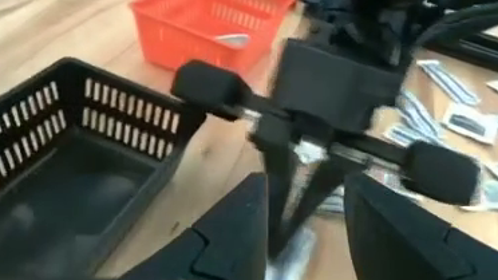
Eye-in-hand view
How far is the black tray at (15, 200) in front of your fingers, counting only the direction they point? 0.144 m in the pointing direction.
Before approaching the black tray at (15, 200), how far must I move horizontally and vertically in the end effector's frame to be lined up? It's 0.173 m left and 0.087 m down.
